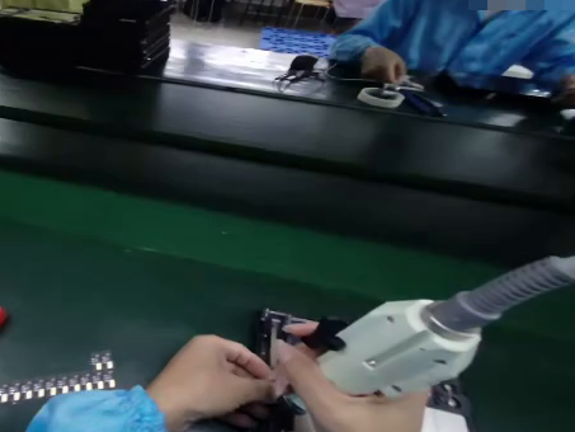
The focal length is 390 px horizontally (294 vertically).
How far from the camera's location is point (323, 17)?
351.9 centimetres

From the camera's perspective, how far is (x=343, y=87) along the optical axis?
107.1 cm

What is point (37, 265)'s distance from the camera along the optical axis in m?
0.39

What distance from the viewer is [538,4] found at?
121.0cm

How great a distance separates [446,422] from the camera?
38.7 cm

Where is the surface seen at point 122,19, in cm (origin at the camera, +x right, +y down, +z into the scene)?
(-32.9, -55.0, 73.6)

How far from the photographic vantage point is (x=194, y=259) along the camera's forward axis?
44.5 centimetres

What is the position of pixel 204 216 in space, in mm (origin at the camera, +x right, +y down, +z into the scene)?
(-116, 2, 558)

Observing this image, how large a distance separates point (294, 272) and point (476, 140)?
2.914 feet

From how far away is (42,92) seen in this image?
74.5cm

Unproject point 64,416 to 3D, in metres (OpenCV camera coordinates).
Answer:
(-0.144, 0.179, 0.240)

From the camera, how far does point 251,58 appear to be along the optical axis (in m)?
1.09

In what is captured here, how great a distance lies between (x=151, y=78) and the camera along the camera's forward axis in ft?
2.85
